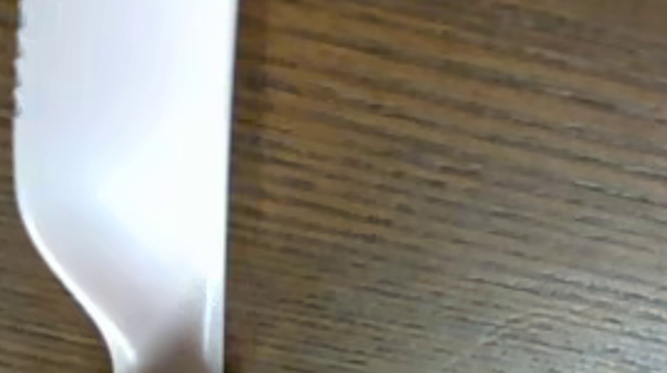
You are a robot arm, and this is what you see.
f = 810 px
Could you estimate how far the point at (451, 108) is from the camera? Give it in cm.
approximately 8.7cm

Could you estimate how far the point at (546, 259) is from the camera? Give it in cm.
approximately 9.4cm

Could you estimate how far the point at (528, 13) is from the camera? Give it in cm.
approximately 8.4cm

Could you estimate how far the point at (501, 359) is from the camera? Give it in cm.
approximately 9.7cm

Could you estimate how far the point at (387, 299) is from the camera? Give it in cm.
approximately 9.3cm

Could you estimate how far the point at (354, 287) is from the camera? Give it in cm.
approximately 9.2cm

